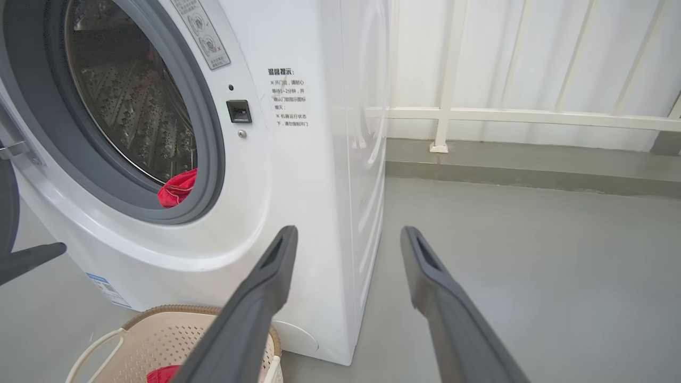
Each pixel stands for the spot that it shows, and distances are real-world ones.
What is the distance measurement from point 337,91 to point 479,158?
33.85 inches

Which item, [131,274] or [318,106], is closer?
[318,106]

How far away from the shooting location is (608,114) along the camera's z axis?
81.3cm

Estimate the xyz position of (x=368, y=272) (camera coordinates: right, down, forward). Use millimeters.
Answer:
(58, 159, 505)

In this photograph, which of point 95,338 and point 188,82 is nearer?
point 188,82

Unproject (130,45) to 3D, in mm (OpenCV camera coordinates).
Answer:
(-386, -269, 469)

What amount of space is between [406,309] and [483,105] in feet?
2.505

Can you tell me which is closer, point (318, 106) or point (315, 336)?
point (318, 106)

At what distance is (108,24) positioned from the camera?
0.402 meters

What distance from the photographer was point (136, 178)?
425 mm

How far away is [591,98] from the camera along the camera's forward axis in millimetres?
821

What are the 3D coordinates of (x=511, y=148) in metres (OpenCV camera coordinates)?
(0.640, -0.153, 0.953)

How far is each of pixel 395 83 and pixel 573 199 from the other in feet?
2.204

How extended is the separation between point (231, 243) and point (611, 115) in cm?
118.2

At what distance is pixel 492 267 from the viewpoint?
0.599m

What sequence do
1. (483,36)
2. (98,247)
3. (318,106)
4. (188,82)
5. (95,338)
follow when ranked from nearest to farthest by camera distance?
(318,106) → (188,82) → (98,247) → (95,338) → (483,36)

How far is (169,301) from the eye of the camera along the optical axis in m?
0.477

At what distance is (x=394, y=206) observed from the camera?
82.2 centimetres

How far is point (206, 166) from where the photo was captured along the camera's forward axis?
0.286 metres

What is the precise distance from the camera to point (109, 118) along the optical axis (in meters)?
0.435

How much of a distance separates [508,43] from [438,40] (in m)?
0.217

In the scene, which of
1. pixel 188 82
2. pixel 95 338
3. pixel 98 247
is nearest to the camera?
pixel 188 82

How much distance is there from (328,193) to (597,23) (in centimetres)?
103.9
